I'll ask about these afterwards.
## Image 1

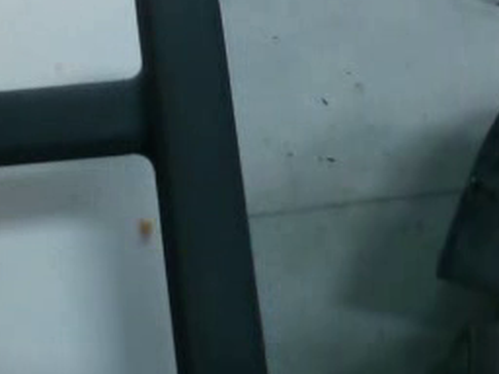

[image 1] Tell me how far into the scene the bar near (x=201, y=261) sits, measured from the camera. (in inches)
roughly 7.1 inches
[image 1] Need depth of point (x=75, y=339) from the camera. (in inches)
roughly 9.9 inches
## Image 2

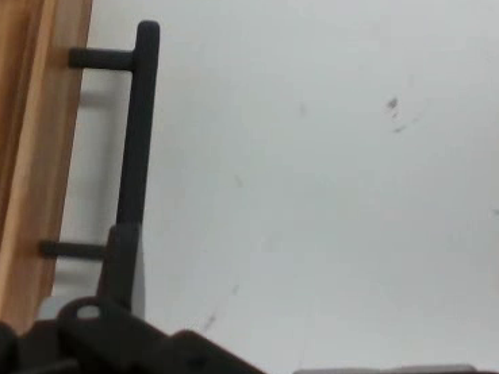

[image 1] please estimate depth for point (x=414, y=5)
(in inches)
roughly 30.7 inches
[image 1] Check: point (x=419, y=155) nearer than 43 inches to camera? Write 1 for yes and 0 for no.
1
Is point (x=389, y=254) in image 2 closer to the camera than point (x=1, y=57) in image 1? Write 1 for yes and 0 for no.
0
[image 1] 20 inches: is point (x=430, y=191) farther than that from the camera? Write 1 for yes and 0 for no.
1
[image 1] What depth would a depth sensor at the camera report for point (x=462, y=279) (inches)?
roughly 24.8 inches
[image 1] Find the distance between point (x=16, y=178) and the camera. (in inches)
roughly 10.4 inches
